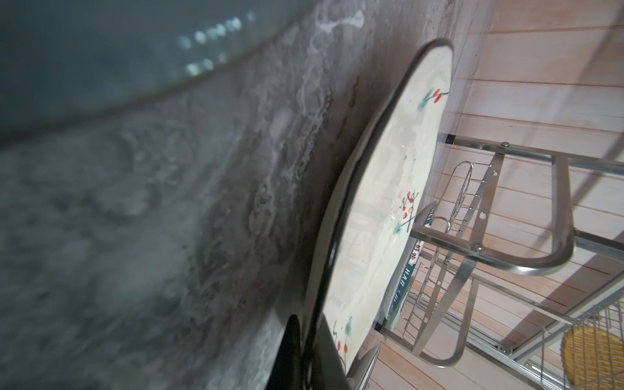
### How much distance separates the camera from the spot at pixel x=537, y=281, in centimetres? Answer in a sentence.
From where the picture was taken, the spot at pixel x=537, y=281 is about 58.9 centimetres away.

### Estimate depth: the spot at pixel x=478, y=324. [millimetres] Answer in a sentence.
From where the picture was taken, the spot at pixel x=478, y=324 is about 794 millimetres away.

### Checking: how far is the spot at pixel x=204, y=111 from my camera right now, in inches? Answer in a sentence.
Looking through the camera, the spot at pixel x=204, y=111 is about 1.9 inches away.

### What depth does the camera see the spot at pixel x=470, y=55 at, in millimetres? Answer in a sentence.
In this image, the depth of the spot at pixel x=470, y=55 is roughly 302 millimetres.

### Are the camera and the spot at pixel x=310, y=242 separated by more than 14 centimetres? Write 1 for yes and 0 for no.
0

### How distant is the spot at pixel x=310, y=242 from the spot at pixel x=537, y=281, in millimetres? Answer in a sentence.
The distance from the spot at pixel x=537, y=281 to the spot at pixel x=310, y=242 is 808 millimetres.

